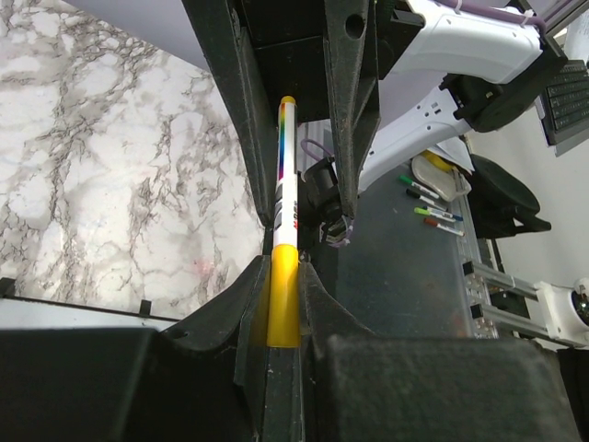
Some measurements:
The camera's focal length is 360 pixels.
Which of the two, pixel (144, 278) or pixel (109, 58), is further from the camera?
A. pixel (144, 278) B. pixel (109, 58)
B
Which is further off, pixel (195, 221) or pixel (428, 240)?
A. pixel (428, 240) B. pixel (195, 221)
A
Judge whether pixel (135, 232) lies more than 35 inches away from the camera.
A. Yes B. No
B
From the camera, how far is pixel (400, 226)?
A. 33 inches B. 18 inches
A
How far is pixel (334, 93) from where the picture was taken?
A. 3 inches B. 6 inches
B
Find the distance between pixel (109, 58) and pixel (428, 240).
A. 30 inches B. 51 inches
A
